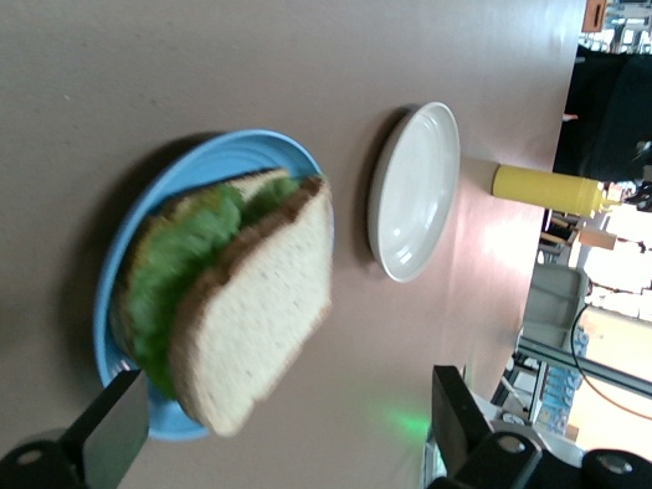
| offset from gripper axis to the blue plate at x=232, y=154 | Left: 4.8 cm and up: 7.6 cm |
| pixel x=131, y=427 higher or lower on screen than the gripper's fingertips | Lower |
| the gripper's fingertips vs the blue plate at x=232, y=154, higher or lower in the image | Lower |
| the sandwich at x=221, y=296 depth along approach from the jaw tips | 8.5 cm |
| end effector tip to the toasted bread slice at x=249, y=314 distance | 11.0 cm |
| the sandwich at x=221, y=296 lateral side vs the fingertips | Left |
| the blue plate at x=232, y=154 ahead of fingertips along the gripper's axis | 15.1 cm |
